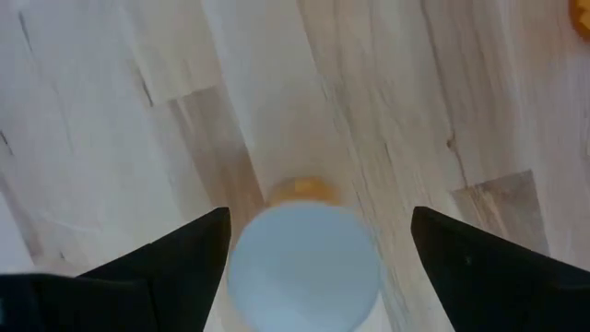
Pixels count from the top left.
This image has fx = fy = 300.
1. Estimate the distance from the fingertips to the pill bottle seen at (304,267). (in centimetres) Round it.
About 3 centimeters
